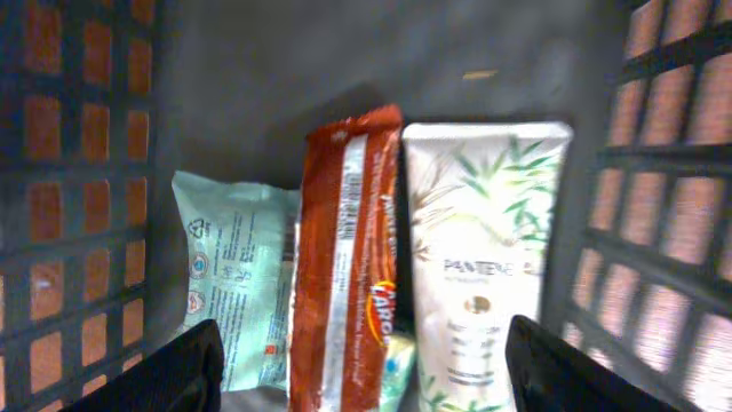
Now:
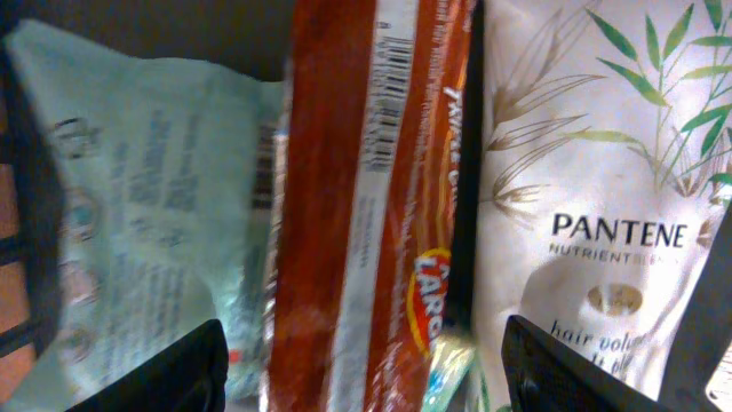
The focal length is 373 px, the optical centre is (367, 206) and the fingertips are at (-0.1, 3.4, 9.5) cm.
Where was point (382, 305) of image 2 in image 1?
[352, 311]
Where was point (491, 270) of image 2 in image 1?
[418, 293]
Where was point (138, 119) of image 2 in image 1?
[227, 217]
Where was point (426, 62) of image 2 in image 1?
[369, 184]
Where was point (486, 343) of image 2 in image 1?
[421, 340]
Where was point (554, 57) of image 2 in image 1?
[438, 176]
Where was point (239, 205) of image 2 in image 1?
[276, 259]
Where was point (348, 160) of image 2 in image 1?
[330, 234]
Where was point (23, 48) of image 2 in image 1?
[176, 186]
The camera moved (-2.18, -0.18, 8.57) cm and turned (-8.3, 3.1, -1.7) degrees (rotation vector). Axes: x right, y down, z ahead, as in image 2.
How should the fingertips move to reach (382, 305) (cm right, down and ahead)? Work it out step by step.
In image 1: (352, 311)
Lens distortion: small
Without the rotation = (352, 311) rotated by (8.3, -3.1, 1.7) degrees = (330, 254)
Parallax in x = 330 - 382 = -52 px
Pixels from centre = 330 - 367 = -37 px
Depth = (focal length * move right - pixels from centre * move ahead) / parallax = (373 * (-2.18) - (-37) * 8.57) / (-52) = (-813.14 - (-317.09)) / (-52) = -496.05 / (-52) = 9.5 cm
Right of the camera = (x - centre x) * depth / focal length = (382 - 367) * 9.5 / 373 = 0.4 cm
Down from the camera = (y - centre y) * depth / focal length = (305 - 206) * 9.5 / 373 = 2.5 cm
Offset = (right, down, depth) - fingertips = (0.4, 2.5, 9.5) - (-0.1, 3.4, 9.5) = (0.5, -0.9, 0.0) cm
Between the fingers? yes
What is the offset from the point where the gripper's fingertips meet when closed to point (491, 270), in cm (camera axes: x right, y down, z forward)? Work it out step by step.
In image 1: (418, 293)
Lens distortion: small
Without the rotation = (418, 293) rotated by (8.3, -3.1, 1.7) degrees = (395, 238)
Parallax in x = 395 - 491 = -96 px
Pixels from centre = 395 - 367 = 28 px
Depth = (focal length * move right - pixels from centre * move ahead) / parallax = (373 * (-2.18) - 28 * 8.57) / (-96) = (-813.14 - 239.96) / (-96) = -1053.1 / (-96) = 11.0 cm
Right of the camera = (x - centre x) * depth / focal length = (491 - 367) * 11.0 / 373 = 3.7 cm
Down from the camera = (y - centre y) * depth / focal length = (270 - 206) * 11.0 / 373 = 1.9 cm
Offset = (right, down, depth) - fingertips = (3.7, 1.9, 11.0) - (-0.1, 3.4, 9.5) = (3.8, -1.5, 1.5) cm
Between the fingers? no
